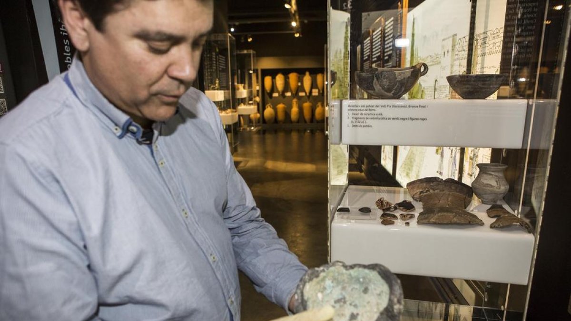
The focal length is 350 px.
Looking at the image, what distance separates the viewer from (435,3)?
5.00 feet

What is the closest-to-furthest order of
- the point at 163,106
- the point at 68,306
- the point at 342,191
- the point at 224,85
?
the point at 68,306 → the point at 163,106 → the point at 342,191 → the point at 224,85

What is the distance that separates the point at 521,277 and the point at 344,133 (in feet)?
2.81

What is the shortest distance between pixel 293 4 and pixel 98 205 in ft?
20.4

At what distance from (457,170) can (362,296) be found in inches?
48.3

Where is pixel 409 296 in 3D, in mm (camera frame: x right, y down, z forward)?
(826, 910, 2340)

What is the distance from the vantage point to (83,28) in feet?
2.19

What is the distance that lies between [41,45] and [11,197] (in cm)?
162

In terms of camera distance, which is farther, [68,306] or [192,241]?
[192,241]

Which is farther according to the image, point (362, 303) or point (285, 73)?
point (285, 73)

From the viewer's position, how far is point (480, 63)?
153 centimetres

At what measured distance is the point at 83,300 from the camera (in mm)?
652

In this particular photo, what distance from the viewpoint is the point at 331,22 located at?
1.33m

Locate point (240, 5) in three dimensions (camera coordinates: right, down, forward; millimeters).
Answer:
(-972, -3352, 7590)

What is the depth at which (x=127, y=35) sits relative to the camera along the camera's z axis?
25.8 inches

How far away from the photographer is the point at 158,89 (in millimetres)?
734

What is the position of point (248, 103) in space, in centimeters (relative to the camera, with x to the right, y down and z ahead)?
(-90, -137, 842)

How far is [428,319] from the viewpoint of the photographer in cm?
173

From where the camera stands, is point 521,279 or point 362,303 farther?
point 521,279

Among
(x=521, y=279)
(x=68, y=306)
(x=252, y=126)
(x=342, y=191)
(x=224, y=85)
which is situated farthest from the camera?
(x=252, y=126)

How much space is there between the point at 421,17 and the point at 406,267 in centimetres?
107

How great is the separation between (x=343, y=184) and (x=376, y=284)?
102 cm

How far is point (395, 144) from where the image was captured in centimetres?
136
